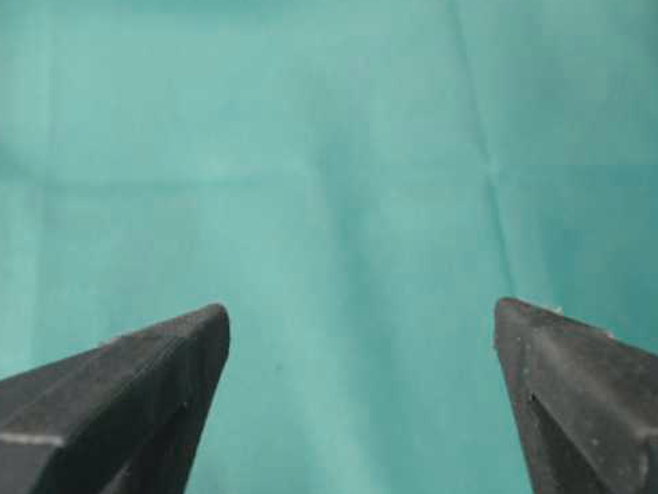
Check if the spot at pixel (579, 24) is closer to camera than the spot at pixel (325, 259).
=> No.
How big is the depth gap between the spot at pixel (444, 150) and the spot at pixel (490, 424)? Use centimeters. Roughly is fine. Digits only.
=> 7
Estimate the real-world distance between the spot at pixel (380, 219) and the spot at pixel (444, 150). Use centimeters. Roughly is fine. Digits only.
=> 6
